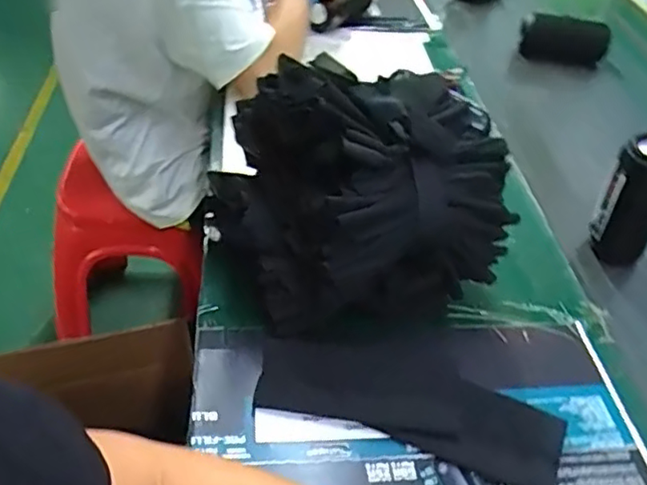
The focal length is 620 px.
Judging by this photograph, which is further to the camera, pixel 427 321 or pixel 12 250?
pixel 12 250

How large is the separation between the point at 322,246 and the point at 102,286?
3.958 ft

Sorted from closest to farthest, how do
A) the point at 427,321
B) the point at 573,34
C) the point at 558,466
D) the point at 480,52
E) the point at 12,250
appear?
the point at 558,466 → the point at 427,321 → the point at 573,34 → the point at 480,52 → the point at 12,250

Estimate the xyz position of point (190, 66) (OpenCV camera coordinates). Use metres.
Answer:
(-0.181, -0.239, 0.843)

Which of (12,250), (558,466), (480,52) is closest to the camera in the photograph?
(558,466)

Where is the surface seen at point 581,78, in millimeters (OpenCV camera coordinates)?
(419, -266, 1008)

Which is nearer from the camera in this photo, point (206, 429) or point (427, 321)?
point (206, 429)

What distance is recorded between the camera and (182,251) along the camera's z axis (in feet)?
3.572

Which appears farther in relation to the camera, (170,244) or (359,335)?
(170,244)

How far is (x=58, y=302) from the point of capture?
116.6 centimetres

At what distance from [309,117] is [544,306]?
311 millimetres

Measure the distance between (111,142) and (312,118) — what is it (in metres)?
0.576

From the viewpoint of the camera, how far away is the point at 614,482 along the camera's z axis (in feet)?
1.612

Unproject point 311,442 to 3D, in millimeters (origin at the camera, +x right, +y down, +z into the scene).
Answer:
(-9, 161, 499)

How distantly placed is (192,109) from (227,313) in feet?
1.521

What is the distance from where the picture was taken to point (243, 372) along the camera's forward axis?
1.741 feet

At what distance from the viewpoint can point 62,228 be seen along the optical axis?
3.504 feet

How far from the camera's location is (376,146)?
478 mm

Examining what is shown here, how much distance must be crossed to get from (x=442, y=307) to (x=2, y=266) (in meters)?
1.265

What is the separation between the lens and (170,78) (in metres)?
0.865

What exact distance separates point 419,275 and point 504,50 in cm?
80.2

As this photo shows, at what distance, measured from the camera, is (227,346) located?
556 millimetres

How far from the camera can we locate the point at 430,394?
1.713ft
